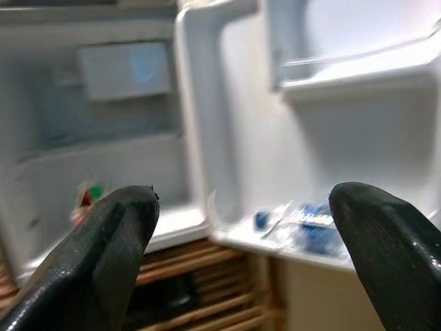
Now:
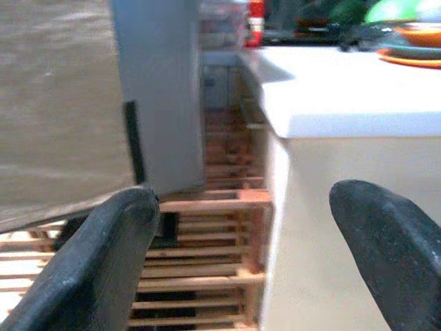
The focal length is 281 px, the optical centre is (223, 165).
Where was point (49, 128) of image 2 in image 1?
hidden
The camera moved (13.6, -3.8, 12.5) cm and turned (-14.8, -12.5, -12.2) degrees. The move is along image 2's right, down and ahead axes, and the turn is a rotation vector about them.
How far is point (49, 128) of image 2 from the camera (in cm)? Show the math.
In image 1: hidden, so can't triangulate
Depth ≈ 29.8 cm
